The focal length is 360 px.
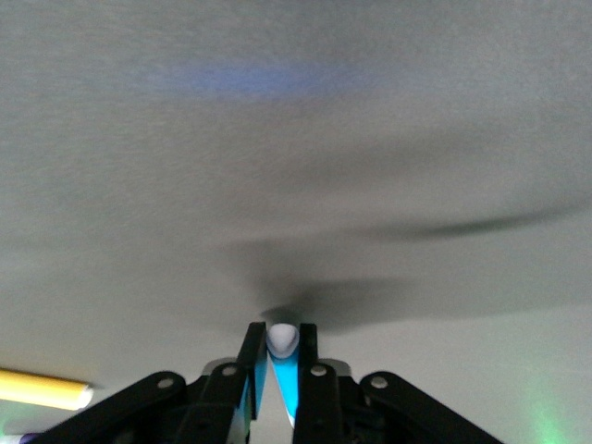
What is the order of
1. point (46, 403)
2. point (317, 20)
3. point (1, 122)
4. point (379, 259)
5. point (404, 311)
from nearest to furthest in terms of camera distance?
point (317, 20)
point (1, 122)
point (379, 259)
point (404, 311)
point (46, 403)

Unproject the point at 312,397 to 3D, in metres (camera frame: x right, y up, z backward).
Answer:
(0.004, -0.049, -0.099)

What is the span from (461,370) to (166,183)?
180 millimetres

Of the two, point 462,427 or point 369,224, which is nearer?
point 462,427

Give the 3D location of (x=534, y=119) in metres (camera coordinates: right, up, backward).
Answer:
(0.056, 0.025, -0.084)

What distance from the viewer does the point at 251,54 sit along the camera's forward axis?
77 millimetres

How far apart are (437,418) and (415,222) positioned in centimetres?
5.5

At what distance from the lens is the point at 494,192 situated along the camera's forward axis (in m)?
0.101

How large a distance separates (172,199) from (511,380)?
20.7cm

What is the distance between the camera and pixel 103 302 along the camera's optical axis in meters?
0.157

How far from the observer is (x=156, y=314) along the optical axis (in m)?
0.164

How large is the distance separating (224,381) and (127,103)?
0.086 m

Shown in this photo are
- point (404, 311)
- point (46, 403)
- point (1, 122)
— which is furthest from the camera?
point (46, 403)

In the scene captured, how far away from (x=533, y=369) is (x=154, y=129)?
0.701ft

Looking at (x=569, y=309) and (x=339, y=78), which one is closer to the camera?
(x=339, y=78)

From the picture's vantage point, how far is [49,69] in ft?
0.267

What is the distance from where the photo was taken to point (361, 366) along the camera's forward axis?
7.72 inches

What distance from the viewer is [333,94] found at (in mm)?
83

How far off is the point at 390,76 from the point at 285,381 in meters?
0.125

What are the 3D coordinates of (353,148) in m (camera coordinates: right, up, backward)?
(0.014, 0.019, -0.093)

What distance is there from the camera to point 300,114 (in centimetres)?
8.7

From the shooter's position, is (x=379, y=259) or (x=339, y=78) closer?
(x=339, y=78)

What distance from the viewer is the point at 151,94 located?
0.278ft
